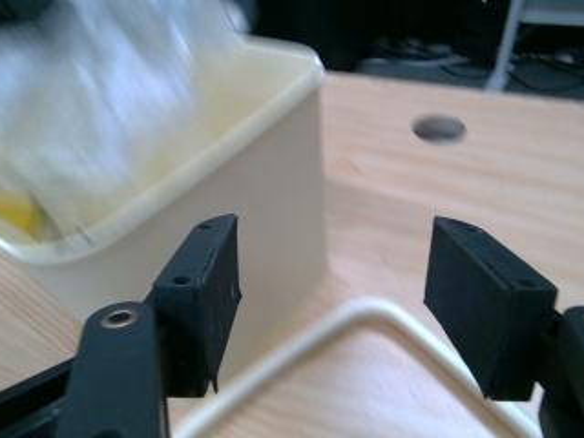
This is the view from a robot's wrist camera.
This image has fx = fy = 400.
1. Determine whether the bin wall near (269, 172) is located at a distance greater than 0.4 m from the camera.
No.
2. Between pixel (395, 53) and pixel (581, 110), which is at greater depth?
Pixel (395, 53).
3. Can you estimate how far pixel (581, 110) is from the bin wall near (269, 172)?
0.358 m.
4. How far into the scene is pixel (59, 247), counting from the camera?
0.120 m.
5. How much farther than pixel (353, 296) is pixel (493, 139) from the camera?
0.098 m.
6. Which sits further from the lens, pixel (524, 218) or pixel (294, 404)?
Pixel (524, 218).
